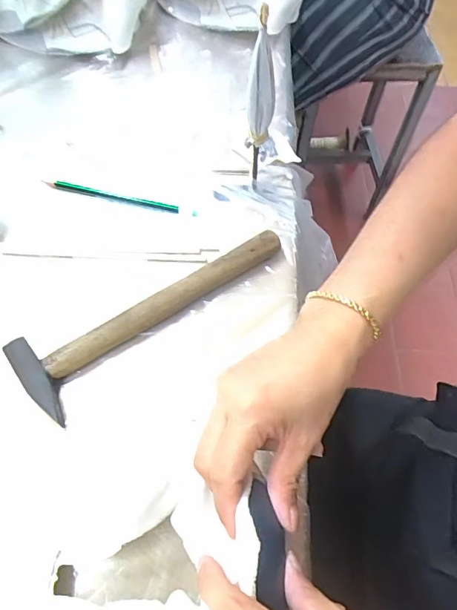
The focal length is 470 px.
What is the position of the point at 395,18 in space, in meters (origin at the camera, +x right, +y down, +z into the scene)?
(0.321, -0.552, 0.898)

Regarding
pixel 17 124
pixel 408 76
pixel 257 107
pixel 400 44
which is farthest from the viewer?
pixel 408 76

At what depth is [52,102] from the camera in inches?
22.85

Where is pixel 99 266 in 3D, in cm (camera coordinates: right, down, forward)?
(-12.3, -3.7, 44.4)

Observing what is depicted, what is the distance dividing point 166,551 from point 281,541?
91mm

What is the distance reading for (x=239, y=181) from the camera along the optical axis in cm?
49.4

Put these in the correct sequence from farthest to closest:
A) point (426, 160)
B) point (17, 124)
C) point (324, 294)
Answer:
point (17, 124) > point (426, 160) > point (324, 294)

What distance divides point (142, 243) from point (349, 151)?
123.3cm

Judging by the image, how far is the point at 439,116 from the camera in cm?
169.4

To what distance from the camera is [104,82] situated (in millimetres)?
606

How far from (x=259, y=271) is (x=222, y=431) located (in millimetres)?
203

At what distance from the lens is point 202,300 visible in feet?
1.35

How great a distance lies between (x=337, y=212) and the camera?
152.7 centimetres

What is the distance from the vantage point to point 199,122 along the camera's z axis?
0.58m

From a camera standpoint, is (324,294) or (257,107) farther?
(257,107)

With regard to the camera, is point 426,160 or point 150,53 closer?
point 426,160

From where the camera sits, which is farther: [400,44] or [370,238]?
[400,44]

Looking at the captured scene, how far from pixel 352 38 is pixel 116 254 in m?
0.73

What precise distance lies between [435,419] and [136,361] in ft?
0.85

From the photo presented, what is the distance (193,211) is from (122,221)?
7.2 centimetres

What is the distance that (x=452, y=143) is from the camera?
339 millimetres

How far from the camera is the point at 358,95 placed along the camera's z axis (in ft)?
4.86

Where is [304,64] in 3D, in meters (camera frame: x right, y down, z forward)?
(0.147, -0.463, 0.900)
